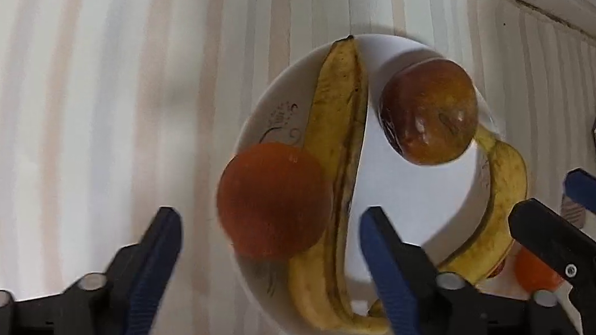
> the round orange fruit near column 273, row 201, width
About 5.4 centimeters across.
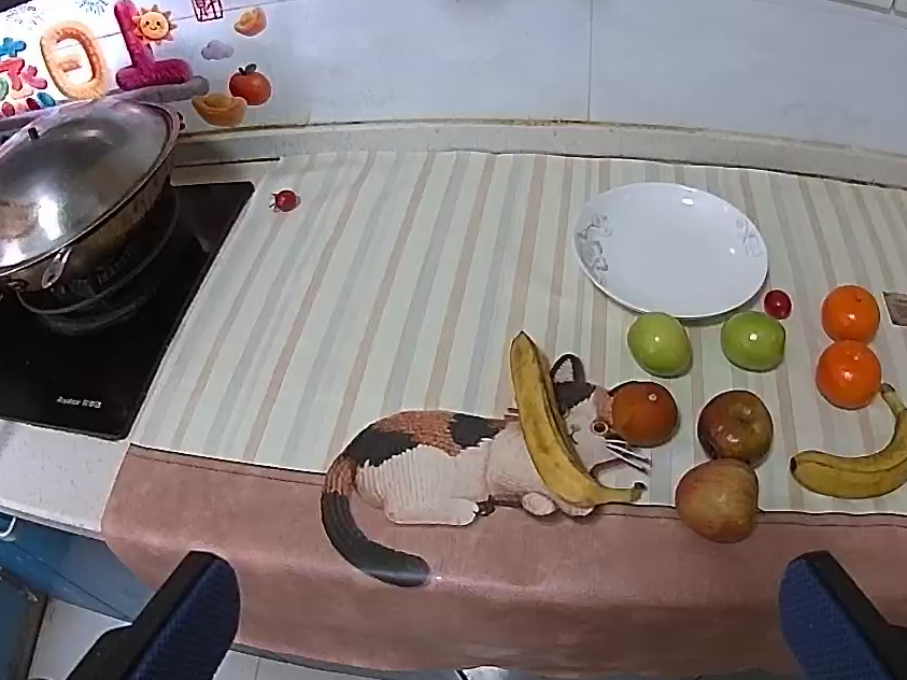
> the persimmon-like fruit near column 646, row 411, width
About 6.2 centimeters across.
